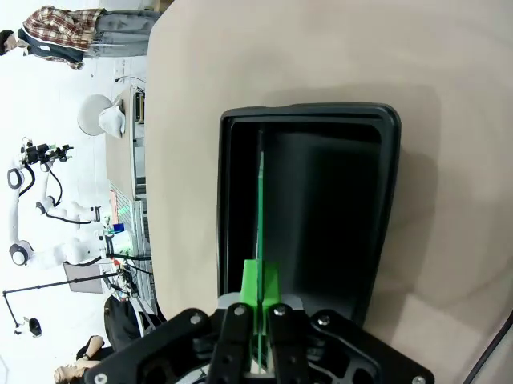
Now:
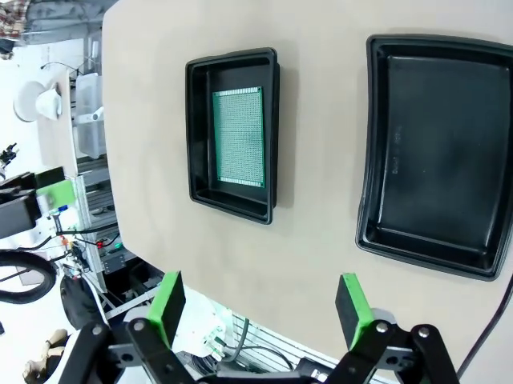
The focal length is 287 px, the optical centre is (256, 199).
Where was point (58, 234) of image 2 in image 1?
[108, 255]
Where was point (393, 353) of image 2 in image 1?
on the gripper
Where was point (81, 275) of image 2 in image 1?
[128, 299]
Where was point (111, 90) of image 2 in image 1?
[151, 126]
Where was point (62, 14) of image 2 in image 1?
[135, 28]
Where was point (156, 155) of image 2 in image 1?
[192, 230]
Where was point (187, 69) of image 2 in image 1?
[223, 121]
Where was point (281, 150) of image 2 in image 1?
[374, 308]
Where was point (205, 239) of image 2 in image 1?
hidden
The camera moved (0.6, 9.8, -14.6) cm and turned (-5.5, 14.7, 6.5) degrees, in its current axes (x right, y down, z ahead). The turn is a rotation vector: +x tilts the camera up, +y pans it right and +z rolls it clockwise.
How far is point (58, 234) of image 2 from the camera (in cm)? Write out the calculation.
In image 1: (108, 255)
Lens distortion: too large to triangulate
Depth by eye ≈ 133.1 cm
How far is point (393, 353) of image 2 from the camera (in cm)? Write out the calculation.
In image 1: it moves with the camera, so can't triangulate
Depth by eye ≈ 8.4 cm
